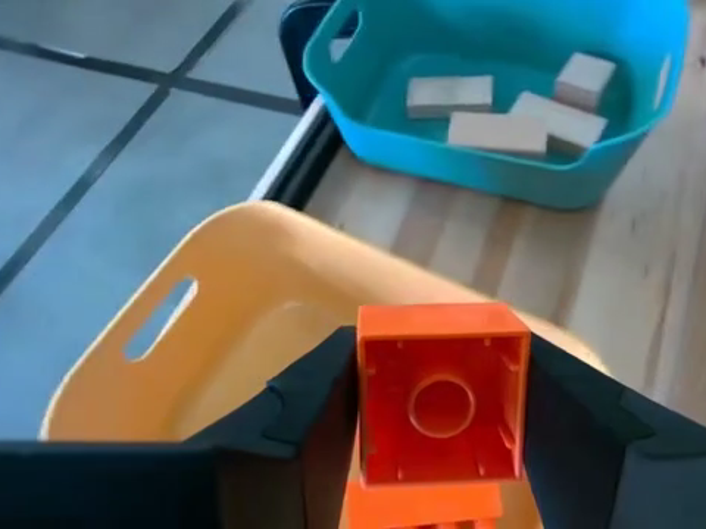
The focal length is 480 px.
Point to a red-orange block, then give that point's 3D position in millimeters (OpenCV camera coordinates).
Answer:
[441, 412], at (17, 29, 90)

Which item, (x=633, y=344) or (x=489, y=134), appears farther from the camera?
(x=489, y=134)

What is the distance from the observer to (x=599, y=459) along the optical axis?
2.57 inches

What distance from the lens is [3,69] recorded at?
211.0cm

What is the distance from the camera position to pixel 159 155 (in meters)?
1.65

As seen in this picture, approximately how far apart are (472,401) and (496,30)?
34.6cm

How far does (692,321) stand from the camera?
240 millimetres

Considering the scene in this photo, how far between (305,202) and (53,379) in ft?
4.10

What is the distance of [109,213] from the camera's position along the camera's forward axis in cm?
155.1

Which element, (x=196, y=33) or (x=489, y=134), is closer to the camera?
(x=489, y=134)

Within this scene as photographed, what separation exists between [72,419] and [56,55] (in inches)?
93.66

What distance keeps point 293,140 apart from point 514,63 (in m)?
0.18

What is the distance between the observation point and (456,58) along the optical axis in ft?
1.22

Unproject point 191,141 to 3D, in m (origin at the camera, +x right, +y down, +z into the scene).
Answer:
(-0.536, -0.412, 1.650)

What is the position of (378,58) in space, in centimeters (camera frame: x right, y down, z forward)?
(2.0, -15.4, 35.6)

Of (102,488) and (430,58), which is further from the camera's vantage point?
(430,58)

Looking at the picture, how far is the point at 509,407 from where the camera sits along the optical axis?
0.294ft

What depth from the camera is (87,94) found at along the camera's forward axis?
1905 mm
